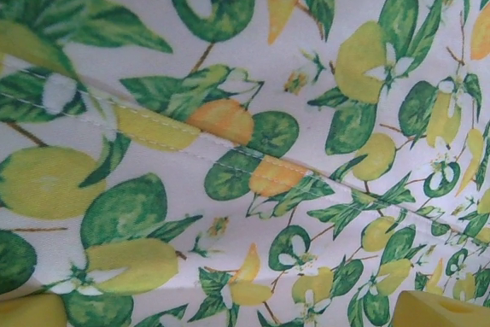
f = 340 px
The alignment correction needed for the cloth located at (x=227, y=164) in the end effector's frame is 0.0cm right and 3.6cm up.
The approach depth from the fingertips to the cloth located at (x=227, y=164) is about 1.8cm.
